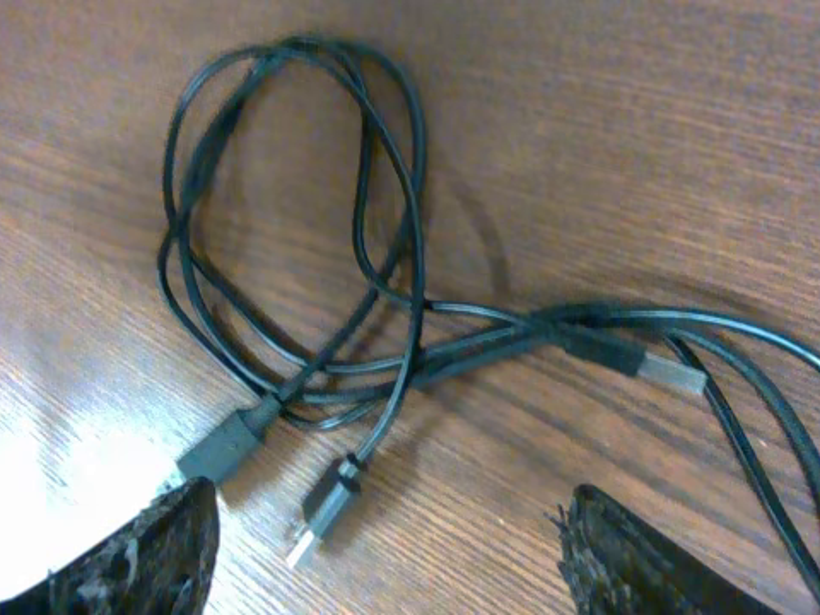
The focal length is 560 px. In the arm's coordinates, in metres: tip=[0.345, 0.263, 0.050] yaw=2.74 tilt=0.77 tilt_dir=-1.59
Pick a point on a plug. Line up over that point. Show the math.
Plug: at (335, 492)
Where the gripper would land: (473, 493)
Error right in the picture ≈ -0.034 m
Error up in the picture ≈ 0.001 m
Picture right, in the arm's axes = (cos(yaw), sin(yaw)) = (cos(2.74), sin(2.74)) = (-0.920, 0.391)
Picture up, in the arm's axes = (-sin(yaw), cos(yaw)) = (-0.391, -0.920)
Move = error right * picture right + error up * picture up = -0.034 * (-0.920, 0.391) + 0.001 * (-0.391, -0.920) = (0.031, -0.014) m
New position = tip + move = (0.345, 0.263) + (0.031, -0.014) = (0.376, 0.249) m
Length of the move = sqrt(0.031^2 + (-0.014)^2) = 0.034 m
Lined up already (within 0.02 m)? 0.034 >= 0.02, so no
